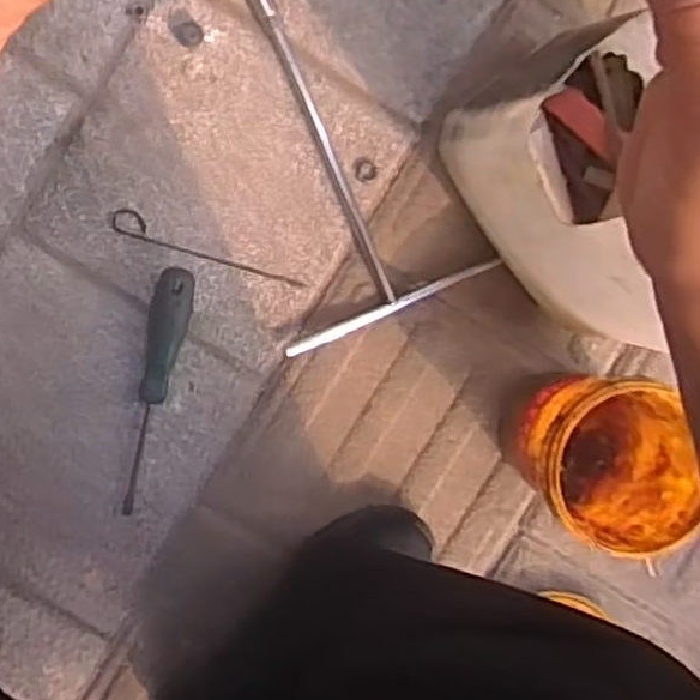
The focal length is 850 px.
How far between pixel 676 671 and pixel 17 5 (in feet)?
1.241

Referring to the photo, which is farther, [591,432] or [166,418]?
[591,432]

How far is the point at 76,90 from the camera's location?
0.646 m

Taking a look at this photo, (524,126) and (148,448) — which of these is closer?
(524,126)

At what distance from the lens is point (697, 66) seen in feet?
0.716

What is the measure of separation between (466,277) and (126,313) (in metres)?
0.285

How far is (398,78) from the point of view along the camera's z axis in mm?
698

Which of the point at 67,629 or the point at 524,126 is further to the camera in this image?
the point at 67,629

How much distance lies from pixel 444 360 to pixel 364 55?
0.866ft

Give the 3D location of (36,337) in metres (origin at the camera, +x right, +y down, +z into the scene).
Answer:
(-0.255, -0.009, 0.664)

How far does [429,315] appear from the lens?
2.439 ft

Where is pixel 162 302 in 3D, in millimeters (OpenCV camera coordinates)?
(-151, -38, 669)

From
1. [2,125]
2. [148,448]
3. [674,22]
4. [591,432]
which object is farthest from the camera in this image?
[591,432]

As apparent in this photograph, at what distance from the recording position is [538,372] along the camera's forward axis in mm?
767

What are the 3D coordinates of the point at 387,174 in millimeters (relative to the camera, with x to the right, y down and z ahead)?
(29, -148, 715)

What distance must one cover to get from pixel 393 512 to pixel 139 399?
0.230 m

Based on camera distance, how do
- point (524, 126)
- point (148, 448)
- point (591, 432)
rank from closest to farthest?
1. point (524, 126)
2. point (148, 448)
3. point (591, 432)

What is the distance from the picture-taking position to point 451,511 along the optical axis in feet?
2.539

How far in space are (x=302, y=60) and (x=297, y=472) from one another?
1.129 ft

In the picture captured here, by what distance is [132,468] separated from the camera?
0.704 meters

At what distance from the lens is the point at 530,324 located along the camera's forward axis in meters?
0.753

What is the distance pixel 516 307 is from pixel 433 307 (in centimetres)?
6.7

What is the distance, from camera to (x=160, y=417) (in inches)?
27.70
